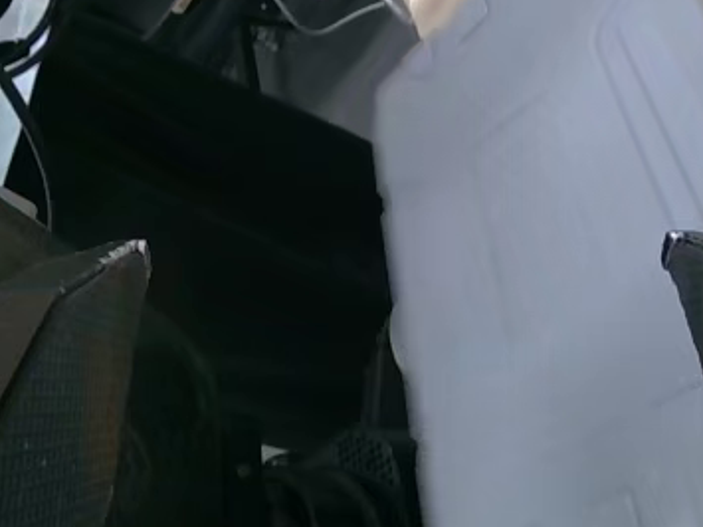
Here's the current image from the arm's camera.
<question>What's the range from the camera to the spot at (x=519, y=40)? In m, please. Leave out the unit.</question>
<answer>0.267</answer>
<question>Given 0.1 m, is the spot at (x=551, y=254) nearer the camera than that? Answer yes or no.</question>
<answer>No</answer>
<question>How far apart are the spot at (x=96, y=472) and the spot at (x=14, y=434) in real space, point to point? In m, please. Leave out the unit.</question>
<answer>0.022</answer>
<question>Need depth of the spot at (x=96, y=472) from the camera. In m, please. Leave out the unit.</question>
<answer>0.086</answer>
